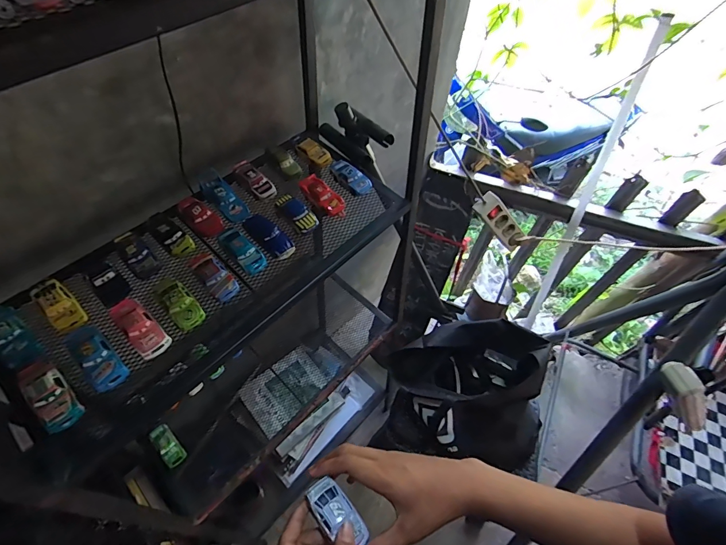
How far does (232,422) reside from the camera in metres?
1.151

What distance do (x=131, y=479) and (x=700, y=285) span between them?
1.354 metres

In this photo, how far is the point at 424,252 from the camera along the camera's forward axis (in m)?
1.387

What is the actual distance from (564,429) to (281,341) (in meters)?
1.099

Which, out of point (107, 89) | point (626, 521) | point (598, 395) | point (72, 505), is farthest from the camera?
point (598, 395)

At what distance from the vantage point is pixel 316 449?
3.728ft

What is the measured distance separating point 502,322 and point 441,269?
425 millimetres

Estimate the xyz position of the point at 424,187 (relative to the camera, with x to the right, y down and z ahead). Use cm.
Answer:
(20.8, -28.7, 128.6)

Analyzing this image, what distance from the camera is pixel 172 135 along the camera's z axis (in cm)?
53.9

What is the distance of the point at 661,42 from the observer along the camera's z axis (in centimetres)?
88.7

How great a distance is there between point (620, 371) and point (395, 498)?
1699 mm

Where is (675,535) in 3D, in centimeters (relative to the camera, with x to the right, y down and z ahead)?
(27.0, 22.7, 33.0)

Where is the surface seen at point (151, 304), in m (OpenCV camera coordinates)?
(-0.268, 0.041, 0.485)

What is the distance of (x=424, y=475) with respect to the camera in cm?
38.5

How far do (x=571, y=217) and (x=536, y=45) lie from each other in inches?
20.34

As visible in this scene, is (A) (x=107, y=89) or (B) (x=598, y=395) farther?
(B) (x=598, y=395)

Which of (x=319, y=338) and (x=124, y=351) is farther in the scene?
(x=319, y=338)

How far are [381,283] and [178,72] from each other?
1.053 meters

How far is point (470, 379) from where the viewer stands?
42.60 inches

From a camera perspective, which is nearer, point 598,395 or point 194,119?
point 194,119

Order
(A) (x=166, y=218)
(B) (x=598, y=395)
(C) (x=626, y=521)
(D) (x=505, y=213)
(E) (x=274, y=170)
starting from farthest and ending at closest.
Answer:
1. (B) (x=598, y=395)
2. (D) (x=505, y=213)
3. (E) (x=274, y=170)
4. (A) (x=166, y=218)
5. (C) (x=626, y=521)

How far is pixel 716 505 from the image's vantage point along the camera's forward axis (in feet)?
1.012

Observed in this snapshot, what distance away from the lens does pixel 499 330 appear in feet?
3.308
